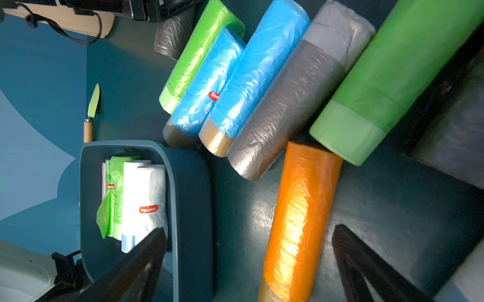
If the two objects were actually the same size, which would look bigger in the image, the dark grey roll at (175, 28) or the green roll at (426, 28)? the green roll
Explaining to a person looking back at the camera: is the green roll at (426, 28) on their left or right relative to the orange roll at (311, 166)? left
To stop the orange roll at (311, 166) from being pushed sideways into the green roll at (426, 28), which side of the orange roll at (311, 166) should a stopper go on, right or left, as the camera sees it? right
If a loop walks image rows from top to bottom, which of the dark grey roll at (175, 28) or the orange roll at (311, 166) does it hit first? the dark grey roll
